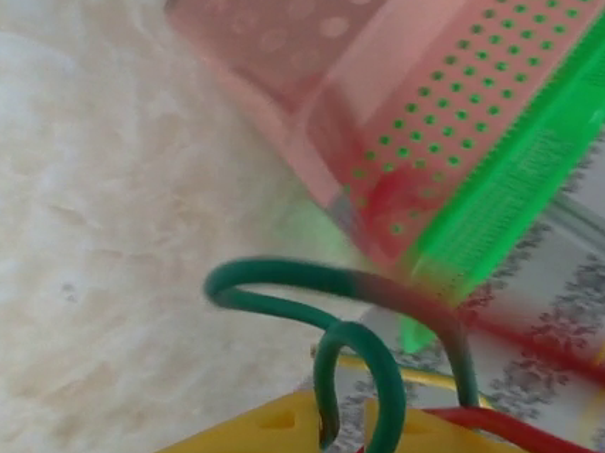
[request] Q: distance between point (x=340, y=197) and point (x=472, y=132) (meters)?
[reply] Around 0.173 m.
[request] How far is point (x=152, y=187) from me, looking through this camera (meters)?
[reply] Around 0.274 m.
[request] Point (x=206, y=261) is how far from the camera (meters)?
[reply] Around 0.349 m.
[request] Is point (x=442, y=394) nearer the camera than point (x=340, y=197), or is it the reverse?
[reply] Point (x=340, y=197).
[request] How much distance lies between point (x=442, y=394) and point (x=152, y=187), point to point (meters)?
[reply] Around 0.567 m.
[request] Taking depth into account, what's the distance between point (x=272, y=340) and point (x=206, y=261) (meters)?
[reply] Around 0.190 m.
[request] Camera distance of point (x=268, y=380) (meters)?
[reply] Around 0.574 m.
